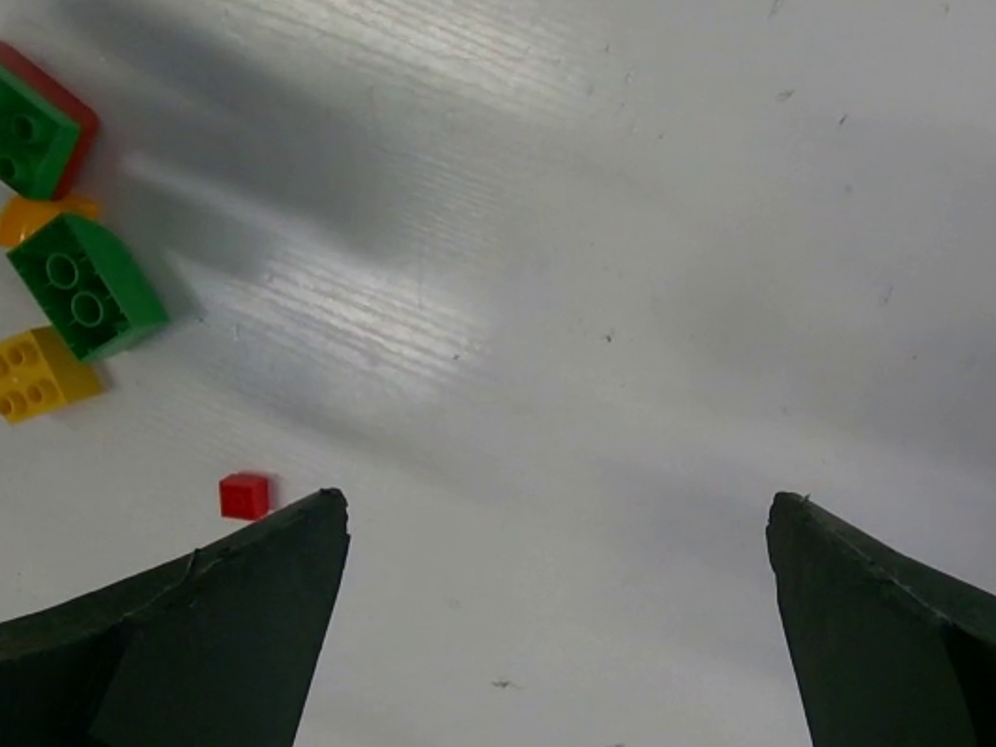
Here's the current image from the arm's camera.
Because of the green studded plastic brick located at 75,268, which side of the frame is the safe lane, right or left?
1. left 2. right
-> 2. right
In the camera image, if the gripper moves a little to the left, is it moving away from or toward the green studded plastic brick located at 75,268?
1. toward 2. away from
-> 1. toward
